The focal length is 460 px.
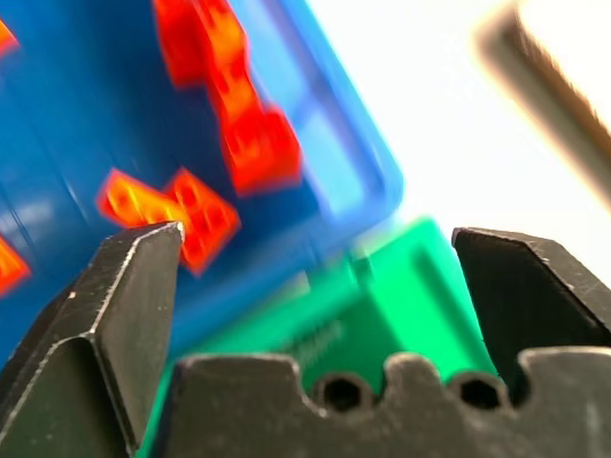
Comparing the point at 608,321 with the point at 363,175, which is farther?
the point at 363,175

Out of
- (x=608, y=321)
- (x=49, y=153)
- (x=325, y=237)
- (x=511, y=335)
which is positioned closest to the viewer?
(x=608, y=321)

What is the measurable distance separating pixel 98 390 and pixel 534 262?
0.07 metres

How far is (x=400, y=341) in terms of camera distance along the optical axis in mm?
178

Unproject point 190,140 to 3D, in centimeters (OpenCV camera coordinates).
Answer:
(-5.4, -4.1, 21.0)

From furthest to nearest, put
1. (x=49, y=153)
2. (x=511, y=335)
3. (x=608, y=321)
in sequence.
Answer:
1. (x=49, y=153)
2. (x=511, y=335)
3. (x=608, y=321)

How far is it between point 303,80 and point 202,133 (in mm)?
55

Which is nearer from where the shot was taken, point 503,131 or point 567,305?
point 567,305

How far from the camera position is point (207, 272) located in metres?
0.20

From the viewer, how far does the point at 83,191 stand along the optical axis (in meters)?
0.20

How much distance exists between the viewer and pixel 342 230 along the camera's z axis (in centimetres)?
16.1

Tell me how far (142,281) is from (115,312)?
0.038ft

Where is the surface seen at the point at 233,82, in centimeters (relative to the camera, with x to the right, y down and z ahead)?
(-2.9, -6.0, 18.2)

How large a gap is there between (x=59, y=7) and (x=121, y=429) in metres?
0.22

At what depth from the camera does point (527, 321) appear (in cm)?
7.8

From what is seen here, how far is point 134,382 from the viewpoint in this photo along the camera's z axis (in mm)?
70

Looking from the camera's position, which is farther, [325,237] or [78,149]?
[78,149]

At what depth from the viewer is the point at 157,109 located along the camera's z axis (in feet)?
0.69

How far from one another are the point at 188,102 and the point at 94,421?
0.18 meters

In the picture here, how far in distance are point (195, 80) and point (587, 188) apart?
0.21 metres

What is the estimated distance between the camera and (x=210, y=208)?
0.19 meters

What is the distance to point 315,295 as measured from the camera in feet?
0.47

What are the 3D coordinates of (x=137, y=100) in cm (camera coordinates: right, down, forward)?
(-8.0, -6.1, 21.1)
